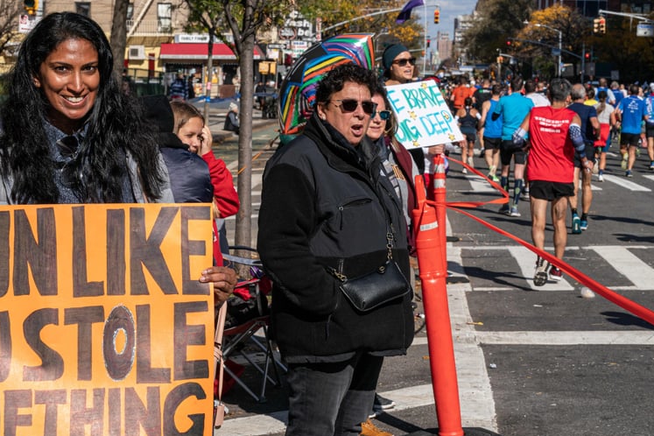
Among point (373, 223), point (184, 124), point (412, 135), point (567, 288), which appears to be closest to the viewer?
point (373, 223)

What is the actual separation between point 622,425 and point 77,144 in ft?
14.4

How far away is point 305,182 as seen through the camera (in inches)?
171

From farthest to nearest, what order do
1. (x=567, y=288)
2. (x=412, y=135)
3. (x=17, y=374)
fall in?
(x=567, y=288) > (x=412, y=135) > (x=17, y=374)

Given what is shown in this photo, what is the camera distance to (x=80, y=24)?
3383 mm

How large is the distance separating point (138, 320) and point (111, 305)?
3.7 inches

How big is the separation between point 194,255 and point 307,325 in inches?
36.7

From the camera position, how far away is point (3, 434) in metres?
3.33

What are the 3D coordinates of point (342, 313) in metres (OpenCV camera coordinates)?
(0.06, 0.36, 4.35)

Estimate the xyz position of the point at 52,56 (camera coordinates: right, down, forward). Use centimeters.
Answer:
(-80, -47, 336)

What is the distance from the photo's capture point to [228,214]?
6391 mm

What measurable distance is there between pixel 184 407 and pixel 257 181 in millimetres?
18669

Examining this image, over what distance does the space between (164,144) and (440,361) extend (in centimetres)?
218

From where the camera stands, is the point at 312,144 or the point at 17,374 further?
the point at 312,144

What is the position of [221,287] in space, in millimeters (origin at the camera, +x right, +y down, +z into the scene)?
(-324, 213, 3556)

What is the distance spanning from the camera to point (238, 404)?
7.28m

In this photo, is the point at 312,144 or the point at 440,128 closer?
the point at 312,144

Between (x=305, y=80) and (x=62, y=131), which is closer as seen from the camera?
(x=62, y=131)

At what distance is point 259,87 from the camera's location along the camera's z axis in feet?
218

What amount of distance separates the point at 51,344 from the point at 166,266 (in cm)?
41

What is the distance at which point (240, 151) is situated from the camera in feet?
35.9

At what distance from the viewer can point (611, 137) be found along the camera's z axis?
40.0 meters

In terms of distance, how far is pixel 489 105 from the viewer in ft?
69.0
